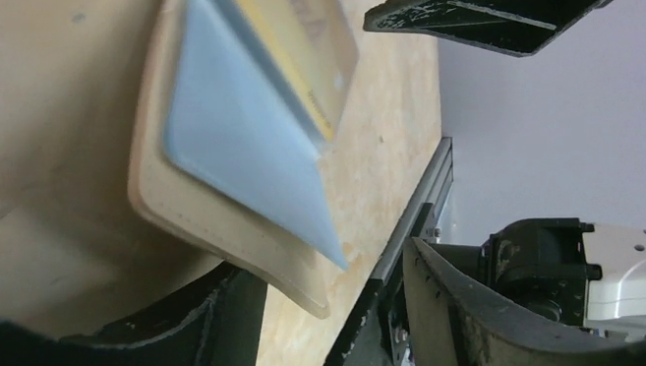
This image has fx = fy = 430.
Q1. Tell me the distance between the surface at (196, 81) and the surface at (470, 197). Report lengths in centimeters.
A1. ~64.4cm

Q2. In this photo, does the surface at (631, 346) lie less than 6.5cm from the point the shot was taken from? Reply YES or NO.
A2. YES

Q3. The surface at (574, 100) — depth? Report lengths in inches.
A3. ~22.8in

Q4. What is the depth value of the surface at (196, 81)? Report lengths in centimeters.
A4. ~11.6cm

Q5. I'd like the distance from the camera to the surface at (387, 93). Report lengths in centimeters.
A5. ~34.9cm

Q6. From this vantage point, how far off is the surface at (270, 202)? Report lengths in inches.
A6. ~5.2in

